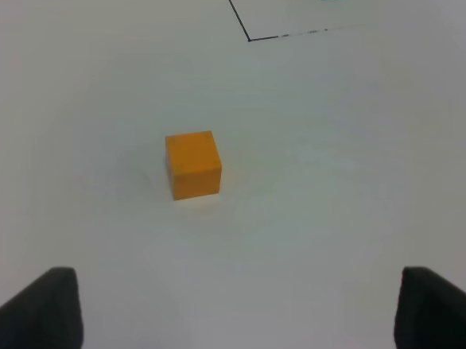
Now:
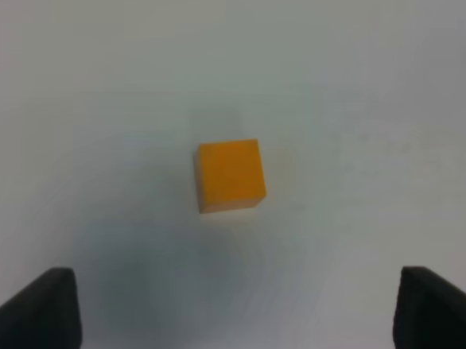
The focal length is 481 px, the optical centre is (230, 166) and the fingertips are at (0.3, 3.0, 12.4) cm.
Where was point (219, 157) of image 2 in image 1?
[181, 144]
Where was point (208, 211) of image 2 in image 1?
[179, 197]
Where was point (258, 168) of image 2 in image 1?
[213, 149]
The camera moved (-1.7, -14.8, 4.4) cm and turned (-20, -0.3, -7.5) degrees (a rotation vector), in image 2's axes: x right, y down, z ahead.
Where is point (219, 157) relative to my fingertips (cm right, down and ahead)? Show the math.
Same point in image 1: (181, 144)
Lens distortion: small
Corrected for the turn = (181, 144) rotated by (20, 0.3, 7.5) degrees = (195, -41)
Parallax in y = -41 − 157 = -198 px
Pixels from centre = -41 − 166 = -207 px
Depth = (focal length × move down − pixels from centre × move ahead) / parallax = (481 × (-14.8) − (-207) × 4.4) / (-198) = (-7118.8 − (-910.8)) / (-198) = -6208 / (-198) = 31.4 cm
Right of the camera = (x − centre x) × depth / focal length = (219 − 230) × 31.4 / 481 = -0.7 cm
Down from the camera = (y − centre y) × depth / focal length = (157 − 166) × 31.4 / 481 = -0.6 cm
From the fingertips = (right, down, depth) − fingertips = (-0.7, -0.6, 31.4) − (0.3, 3.0, 12.4) = (-1.0, -3.6, 19.0) cm
Would closing now pinch that exact spot? no
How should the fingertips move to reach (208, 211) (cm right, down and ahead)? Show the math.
Same point in image 1: (179, 197)
Lens distortion: small
Corrected for the turn = (179, 197) rotated by (20, 0.3, 7.5) degrees = (187, 19)
Parallax in y = 19 − 211 = -192 px
Pixels from centre = 19 − 166 = -147 px
Depth = (focal length × move down − pixels from centre × move ahead) / parallax = (481 × (-14.8) − (-147) × 4.4) / (-192) = (-7118.8 − (-646.8)) / (-192) = -6472 / (-192) = 33.7 cm
Right of the camera = (x − centre x) × depth / focal length = (208 − 230) × 33.7 / 481 = -1.5 cm
Down from the camera = (y − centre y) × depth / focal length = (211 − 166) × 33.7 / 481 = 3.2 cm
From the fingertips = (right, down, depth) − fingertips = (-1.5, 3.2, 33.7) − (0.3, 3.0, 12.4) = (-1.8, 0.2, 21.3) cm
Would closing now pinch that exact spot? no
